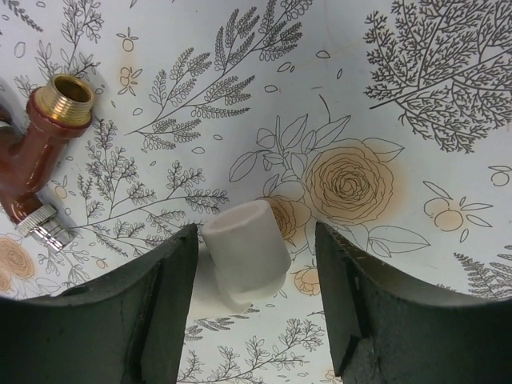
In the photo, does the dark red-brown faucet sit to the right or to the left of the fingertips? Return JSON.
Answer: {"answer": "left"}
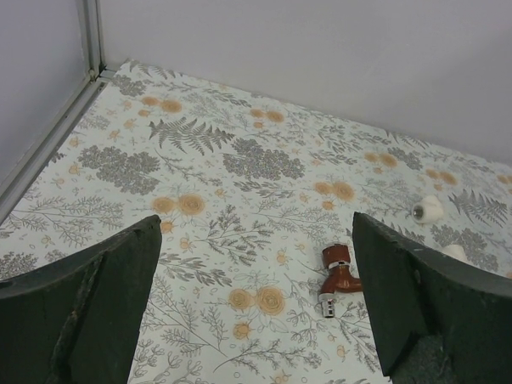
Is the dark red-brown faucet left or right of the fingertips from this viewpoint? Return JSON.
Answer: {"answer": "right"}
